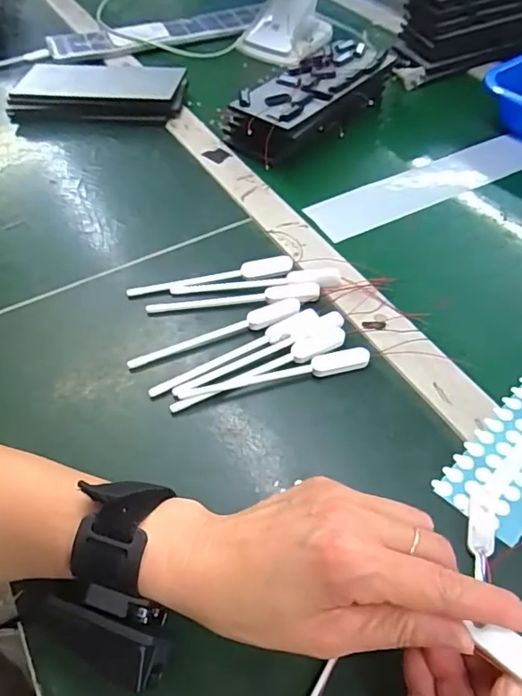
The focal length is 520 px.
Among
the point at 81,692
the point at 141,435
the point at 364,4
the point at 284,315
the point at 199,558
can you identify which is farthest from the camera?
the point at 364,4

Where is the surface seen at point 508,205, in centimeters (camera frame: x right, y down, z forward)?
(24.0, -13.3, 53.0)

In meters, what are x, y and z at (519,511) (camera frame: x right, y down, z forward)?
(0.162, 0.105, 0.321)

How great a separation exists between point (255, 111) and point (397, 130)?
240 millimetres

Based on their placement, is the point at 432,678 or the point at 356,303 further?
the point at 356,303

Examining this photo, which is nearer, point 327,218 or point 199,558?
point 199,558

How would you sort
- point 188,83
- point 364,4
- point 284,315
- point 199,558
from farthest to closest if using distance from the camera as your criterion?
point 364,4, point 188,83, point 284,315, point 199,558

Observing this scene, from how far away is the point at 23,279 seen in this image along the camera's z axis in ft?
1.572

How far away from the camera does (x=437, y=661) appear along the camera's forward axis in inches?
8.60

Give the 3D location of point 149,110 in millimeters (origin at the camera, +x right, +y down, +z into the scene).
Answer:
(-131, -271, 645)

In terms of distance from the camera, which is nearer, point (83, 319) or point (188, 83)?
point (83, 319)

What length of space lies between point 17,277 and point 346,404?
12.57 inches

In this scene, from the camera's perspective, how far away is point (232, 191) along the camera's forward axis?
1.830 ft

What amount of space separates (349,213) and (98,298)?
28.0 cm

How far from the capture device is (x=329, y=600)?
20.0 centimetres

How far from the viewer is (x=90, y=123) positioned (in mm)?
649

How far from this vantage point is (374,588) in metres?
0.197

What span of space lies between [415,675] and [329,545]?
0.272 ft

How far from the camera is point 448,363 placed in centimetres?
39.8

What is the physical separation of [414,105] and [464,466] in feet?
1.786

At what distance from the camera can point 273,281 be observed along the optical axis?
1.491ft

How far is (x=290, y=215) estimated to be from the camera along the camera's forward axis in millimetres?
523

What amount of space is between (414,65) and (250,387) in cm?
51.8
